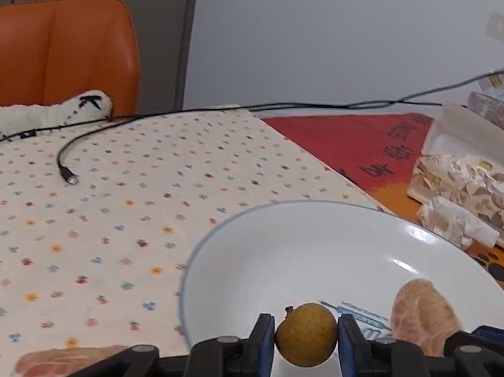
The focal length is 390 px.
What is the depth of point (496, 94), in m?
0.648
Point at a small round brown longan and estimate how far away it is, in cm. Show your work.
Pixel: (306, 335)
Edge pixels: (306, 303), (306, 367)
Apparent size = 367 - 303 = 64 px
Physical size: about 2.6 cm
Distance from the camera = focal length * physical size / apparent size = 390 * 2.6 / 64 = 15.8 cm
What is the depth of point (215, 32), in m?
1.416
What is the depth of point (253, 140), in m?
0.472
